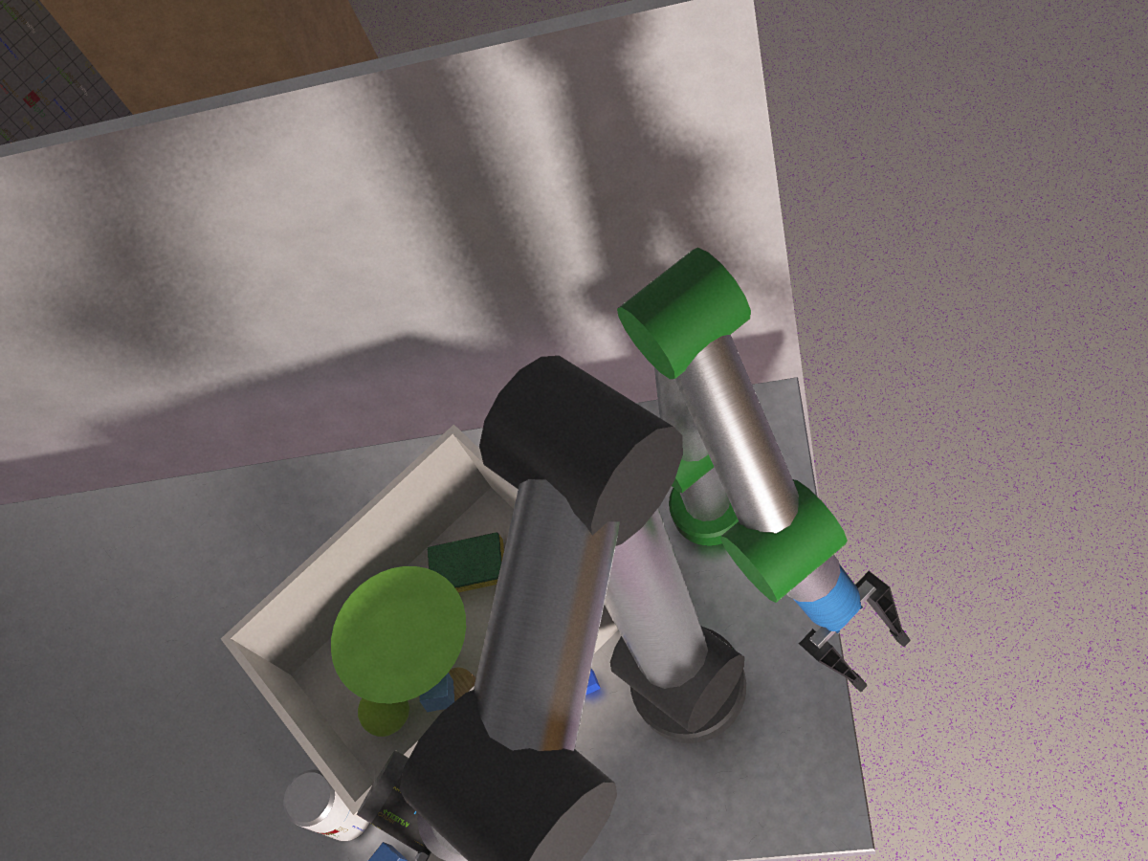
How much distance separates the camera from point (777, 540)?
1028 mm

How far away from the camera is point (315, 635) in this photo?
1.546 metres

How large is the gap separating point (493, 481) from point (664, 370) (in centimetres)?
58.2

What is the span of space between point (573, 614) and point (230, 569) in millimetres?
992

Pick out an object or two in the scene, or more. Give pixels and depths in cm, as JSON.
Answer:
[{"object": "cube", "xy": [439, 695], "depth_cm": 141.4}, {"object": "can", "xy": [320, 807], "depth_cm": 133.9}]

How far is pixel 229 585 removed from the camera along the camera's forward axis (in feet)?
5.443

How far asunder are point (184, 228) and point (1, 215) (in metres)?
0.215

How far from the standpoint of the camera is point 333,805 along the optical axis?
1.343m

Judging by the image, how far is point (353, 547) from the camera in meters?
1.484

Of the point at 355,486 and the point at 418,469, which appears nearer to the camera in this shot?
the point at 418,469

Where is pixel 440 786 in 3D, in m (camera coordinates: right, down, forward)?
(-0.094, 0.251, 0.797)

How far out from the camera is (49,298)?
1538 millimetres

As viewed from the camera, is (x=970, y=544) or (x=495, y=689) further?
(x=970, y=544)

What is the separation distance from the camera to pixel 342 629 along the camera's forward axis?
1.478 meters

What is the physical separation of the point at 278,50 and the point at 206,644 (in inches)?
64.23

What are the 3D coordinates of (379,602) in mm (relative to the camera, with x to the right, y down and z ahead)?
(-258, 227, 1495)

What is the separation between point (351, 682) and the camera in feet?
4.711
